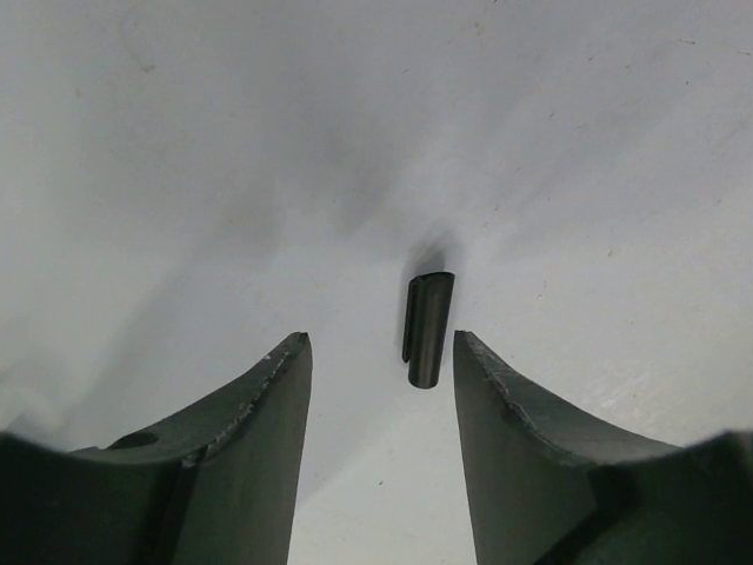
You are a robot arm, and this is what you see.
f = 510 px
lateral delta fingertips to the cap
Roughly 1.6 cm right.

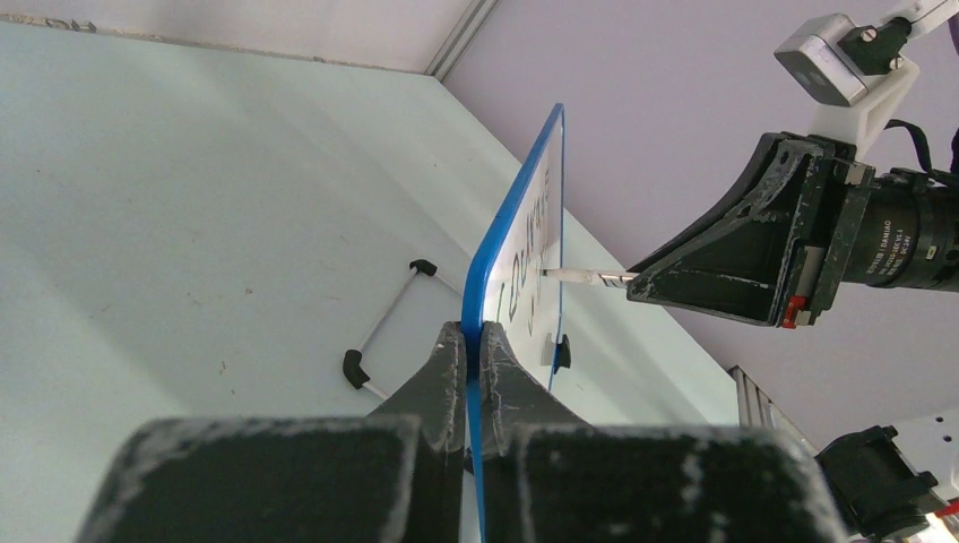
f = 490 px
lateral delta fingertips to the marker at (x=576, y=274)
Roughly 6.2 cm right.

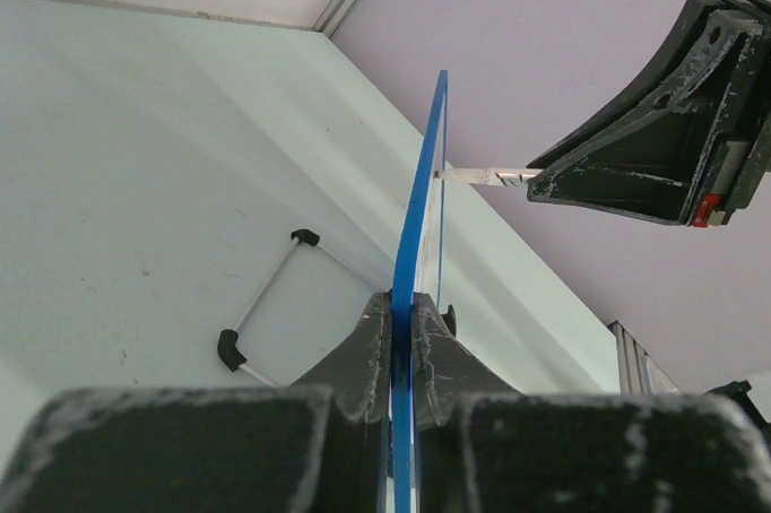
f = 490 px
lateral delta fingertips to the blue strip at (x=416, y=231)
Roughly 0.4 cm right.

